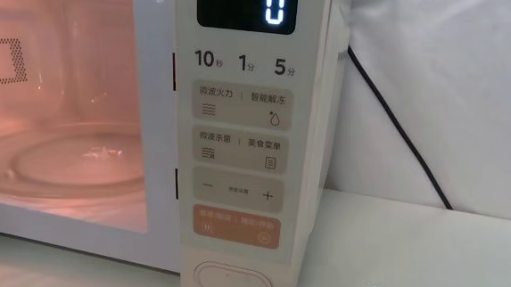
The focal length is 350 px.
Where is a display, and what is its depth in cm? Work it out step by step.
Position in the image: (247, 4)
Edges: (197, 0), (297, 8)
Size in the image = √((297 - 197)² + (8 - 0)²) = 100 px
Real size ≈ 5.1 cm
Depth = focal length · real size / size in the image = 350 · 5.1 / 100 = 17.8 cm
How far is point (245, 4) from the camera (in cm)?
17.4
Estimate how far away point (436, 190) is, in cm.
48.0
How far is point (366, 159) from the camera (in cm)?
48.9
